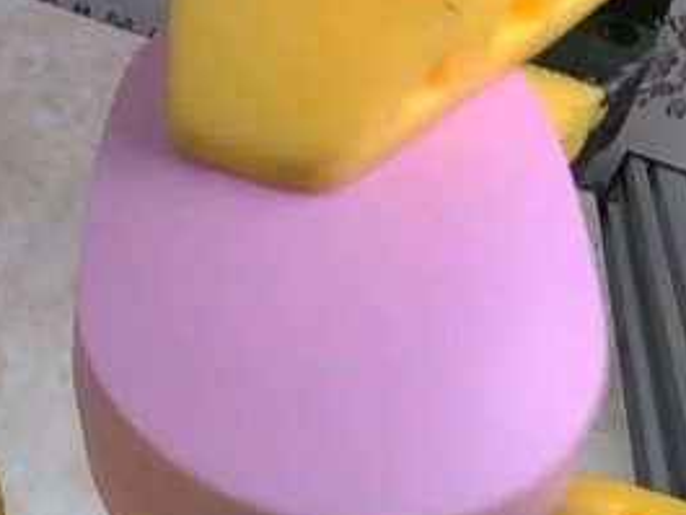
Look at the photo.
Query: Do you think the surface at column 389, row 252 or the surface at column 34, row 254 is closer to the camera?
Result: The surface at column 389, row 252
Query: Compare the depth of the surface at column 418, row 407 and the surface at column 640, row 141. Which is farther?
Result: The surface at column 640, row 141
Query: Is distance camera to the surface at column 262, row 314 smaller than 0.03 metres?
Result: No
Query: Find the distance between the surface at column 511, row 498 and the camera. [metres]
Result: 0.066 metres
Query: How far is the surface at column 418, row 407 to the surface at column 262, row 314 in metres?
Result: 0.013 metres
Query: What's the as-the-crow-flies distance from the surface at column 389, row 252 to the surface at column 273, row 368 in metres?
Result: 0.014 metres
